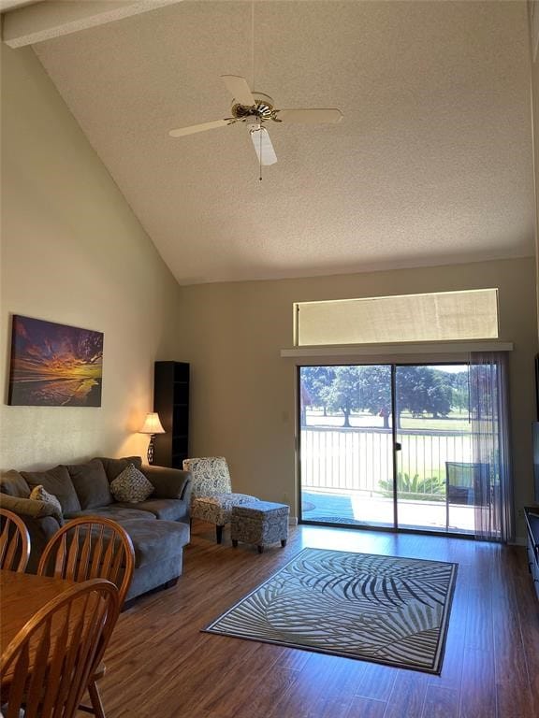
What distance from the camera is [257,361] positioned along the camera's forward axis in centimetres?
727

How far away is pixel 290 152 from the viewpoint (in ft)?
17.8

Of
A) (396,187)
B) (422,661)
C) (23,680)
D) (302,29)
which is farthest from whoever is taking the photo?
(396,187)

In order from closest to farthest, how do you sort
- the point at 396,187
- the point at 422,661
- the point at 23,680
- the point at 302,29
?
the point at 23,680
the point at 422,661
the point at 302,29
the point at 396,187

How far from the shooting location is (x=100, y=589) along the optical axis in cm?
152

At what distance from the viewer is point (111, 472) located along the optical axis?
576 cm

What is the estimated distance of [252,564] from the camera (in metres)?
5.05

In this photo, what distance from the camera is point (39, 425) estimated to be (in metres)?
5.19

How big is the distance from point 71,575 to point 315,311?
17.4ft

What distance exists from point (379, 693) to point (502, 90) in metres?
4.58

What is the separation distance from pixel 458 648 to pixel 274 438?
3.97 meters

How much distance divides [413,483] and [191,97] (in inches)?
195

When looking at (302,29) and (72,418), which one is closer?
(302,29)

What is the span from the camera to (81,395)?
573 cm

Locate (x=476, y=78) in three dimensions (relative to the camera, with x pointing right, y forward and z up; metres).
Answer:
(1.72, 4.41, 2.33)

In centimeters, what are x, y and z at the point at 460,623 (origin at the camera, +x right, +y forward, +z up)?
(135, 373, -186)

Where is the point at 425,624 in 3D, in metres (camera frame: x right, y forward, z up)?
(1.08, 3.67, -1.84)

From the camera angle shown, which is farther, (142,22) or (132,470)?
(132,470)

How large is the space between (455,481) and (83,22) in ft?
19.2

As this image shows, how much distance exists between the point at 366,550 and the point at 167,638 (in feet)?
9.07

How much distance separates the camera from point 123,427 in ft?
21.2

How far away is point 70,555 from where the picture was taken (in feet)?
7.53

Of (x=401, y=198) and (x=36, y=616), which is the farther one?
(x=401, y=198)
